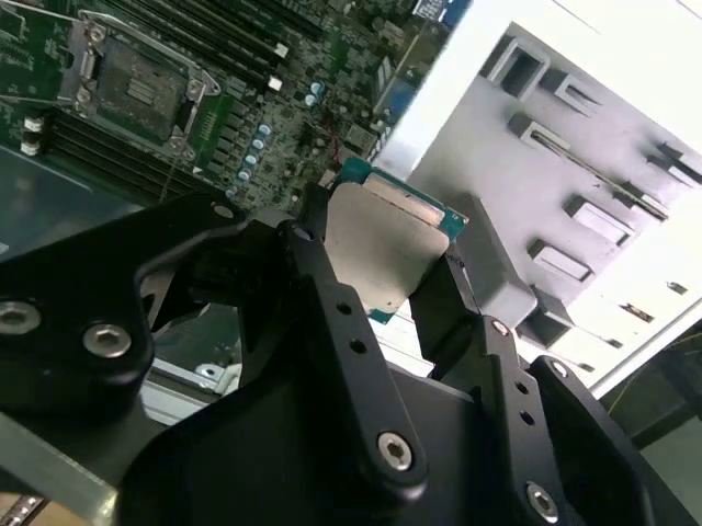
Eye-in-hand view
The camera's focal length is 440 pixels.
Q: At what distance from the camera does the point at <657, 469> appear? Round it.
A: Approximately 65 inches.
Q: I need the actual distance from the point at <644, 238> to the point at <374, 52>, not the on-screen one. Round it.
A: Roughly 11 inches in a straight line.
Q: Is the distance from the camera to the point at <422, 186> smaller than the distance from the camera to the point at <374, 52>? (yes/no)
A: No.
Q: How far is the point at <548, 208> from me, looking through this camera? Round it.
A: Somewhere near 14 inches.
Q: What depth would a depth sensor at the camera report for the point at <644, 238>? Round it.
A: I'd say 15 inches.
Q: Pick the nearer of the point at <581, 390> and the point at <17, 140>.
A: Going with the point at <581, 390>.
